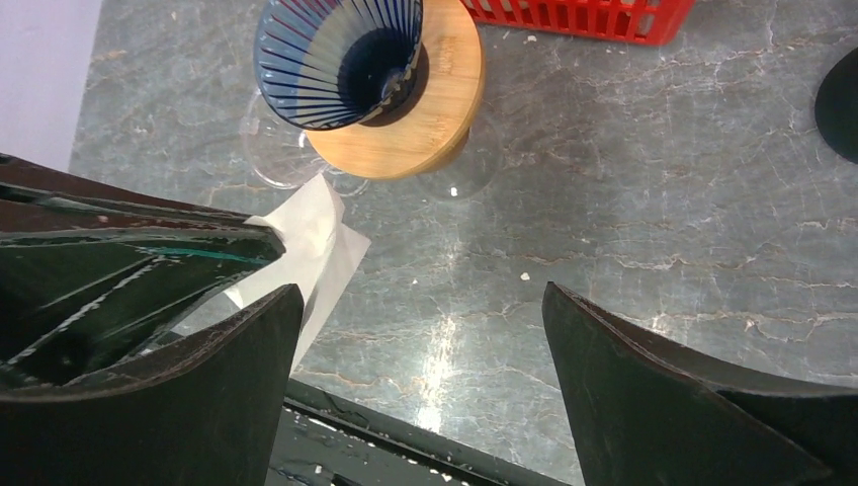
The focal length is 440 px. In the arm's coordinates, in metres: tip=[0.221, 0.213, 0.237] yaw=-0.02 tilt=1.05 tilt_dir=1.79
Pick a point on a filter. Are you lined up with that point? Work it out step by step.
Filter: at (316, 238)
Spot straight below the gripper: (529, 294)
Offset right in the picture ~ -0.029 m
Offset up in the picture ~ 0.019 m
Picture right, in the arm's axes = (cos(yaw), sin(yaw)) = (cos(-0.02), sin(-0.02)) = (1.000, -0.020)
Picture up, in the arm's axes = (-sin(yaw), cos(yaw)) = (0.020, 1.000)
Move = offset right * picture right + offset up * picture up = -0.029 * (1.000, -0.020) + 0.019 * (0.020, 1.000) = (-0.029, 0.020) m
New position = tip + move = (0.221, 0.213) + (-0.029, 0.020) = (0.192, 0.233) m
Distance to move = sqrt((-0.029)**2 + 0.020**2) = 0.035 m
Lined up (within 0.02 m)? 0.035 >= 0.02, so no
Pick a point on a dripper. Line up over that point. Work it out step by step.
Dripper: at (339, 51)
Spot straight below the gripper: (529, 294)
Offset right in the picture ~ -0.080 m
Offset up in the picture ~ 0.145 m
Picture right, in the arm's axes = (cos(yaw), sin(yaw)) = (cos(-0.02), sin(-0.02)) = (1.000, -0.020)
Picture up, in the arm's axes = (-sin(yaw), cos(yaw)) = (0.020, 1.000)
Move = offset right * picture right + offset up * picture up = -0.080 * (1.000, -0.020) + 0.145 * (0.020, 1.000) = (-0.077, 0.147) m
New position = tip + move = (0.221, 0.213) + (-0.077, 0.147) = (0.144, 0.360) m
Distance to move = sqrt((-0.077)**2 + 0.147**2) = 0.166 m
Lined up already (within 0.02 m)? 0.166 >= 0.02, so no
